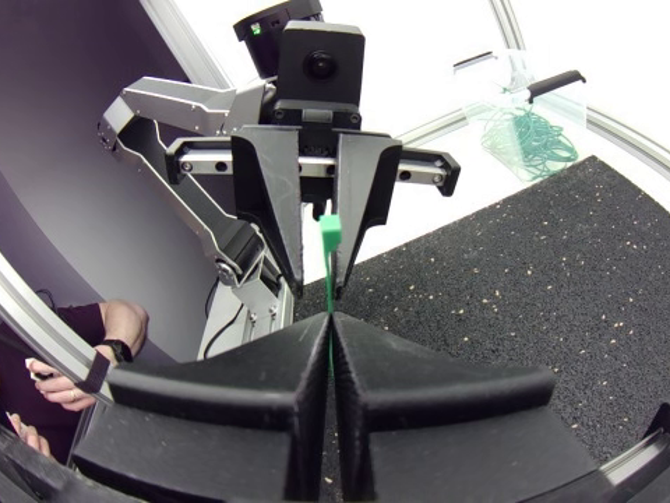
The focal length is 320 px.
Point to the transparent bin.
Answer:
(517, 119)

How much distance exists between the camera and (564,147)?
1.323ft

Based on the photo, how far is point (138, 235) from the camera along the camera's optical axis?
1.48 metres

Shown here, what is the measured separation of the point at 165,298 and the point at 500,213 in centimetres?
161.4

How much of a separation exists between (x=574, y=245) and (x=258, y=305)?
473mm

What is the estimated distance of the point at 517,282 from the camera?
34.2cm

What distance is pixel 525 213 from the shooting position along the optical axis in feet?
1.34

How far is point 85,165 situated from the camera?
121.0 cm

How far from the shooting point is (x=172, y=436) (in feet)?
0.12

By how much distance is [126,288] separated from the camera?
128.5cm

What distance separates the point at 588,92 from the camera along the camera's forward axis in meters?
0.45

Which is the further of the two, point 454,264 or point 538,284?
point 454,264

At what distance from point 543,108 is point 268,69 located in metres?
0.39

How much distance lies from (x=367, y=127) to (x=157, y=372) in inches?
31.32

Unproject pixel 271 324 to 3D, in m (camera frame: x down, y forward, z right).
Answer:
(0.113, 0.473, -0.097)

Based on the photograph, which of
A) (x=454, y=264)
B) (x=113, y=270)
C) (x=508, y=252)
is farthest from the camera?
(x=113, y=270)

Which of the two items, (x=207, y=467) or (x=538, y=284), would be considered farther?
(x=538, y=284)

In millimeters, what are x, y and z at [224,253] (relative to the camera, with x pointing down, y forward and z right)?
(4, 433, -158)
